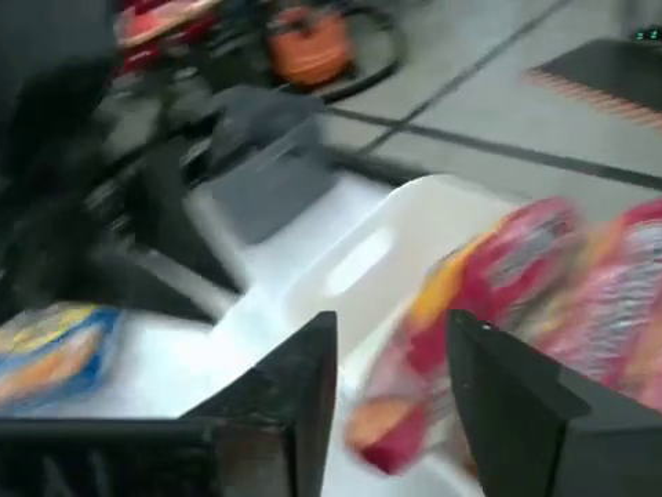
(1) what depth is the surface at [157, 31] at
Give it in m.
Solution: About 2.50 m
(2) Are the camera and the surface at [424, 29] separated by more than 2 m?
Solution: Yes
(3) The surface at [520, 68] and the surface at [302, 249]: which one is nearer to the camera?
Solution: The surface at [302, 249]
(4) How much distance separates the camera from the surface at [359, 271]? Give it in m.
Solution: About 0.28 m
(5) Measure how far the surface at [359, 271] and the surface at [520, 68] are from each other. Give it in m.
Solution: About 2.40 m
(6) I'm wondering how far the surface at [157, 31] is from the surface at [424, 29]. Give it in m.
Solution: About 1.75 m
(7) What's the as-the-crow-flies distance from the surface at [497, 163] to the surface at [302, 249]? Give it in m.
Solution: About 1.57 m
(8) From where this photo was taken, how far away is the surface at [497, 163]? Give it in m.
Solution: About 1.77 m
